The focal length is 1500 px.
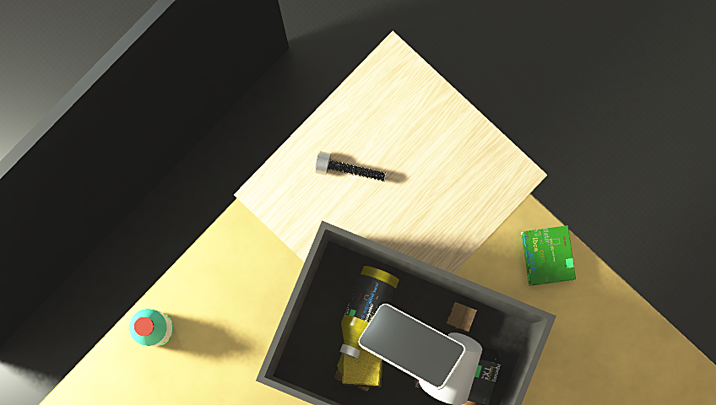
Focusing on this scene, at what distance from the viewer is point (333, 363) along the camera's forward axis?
2.454 meters

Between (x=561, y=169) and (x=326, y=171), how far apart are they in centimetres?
105.8

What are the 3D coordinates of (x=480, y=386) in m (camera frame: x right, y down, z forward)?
(0.192, 0.288, 2.337)

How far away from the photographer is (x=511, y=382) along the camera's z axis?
240.3 centimetres

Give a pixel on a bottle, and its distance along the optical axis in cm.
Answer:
(365, 306), 231.6 cm

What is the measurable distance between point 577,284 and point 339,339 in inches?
15.85

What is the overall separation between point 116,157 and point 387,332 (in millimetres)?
833

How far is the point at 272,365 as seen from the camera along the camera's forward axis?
2323 mm

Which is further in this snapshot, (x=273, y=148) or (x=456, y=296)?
(x=273, y=148)

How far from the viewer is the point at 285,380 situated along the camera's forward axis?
245.2cm

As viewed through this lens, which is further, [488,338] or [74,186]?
[74,186]

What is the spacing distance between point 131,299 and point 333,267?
39.67 inches

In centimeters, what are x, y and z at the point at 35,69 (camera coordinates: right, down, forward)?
(-73.4, -30.3, 341.4)

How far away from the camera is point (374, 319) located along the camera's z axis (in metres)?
2.301

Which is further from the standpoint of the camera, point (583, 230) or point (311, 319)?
point (583, 230)

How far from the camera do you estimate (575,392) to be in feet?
8.044

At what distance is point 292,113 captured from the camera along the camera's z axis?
11.159 ft

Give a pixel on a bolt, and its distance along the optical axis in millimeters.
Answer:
[328, 164], 2464 millimeters

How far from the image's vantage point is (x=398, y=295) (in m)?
2.466
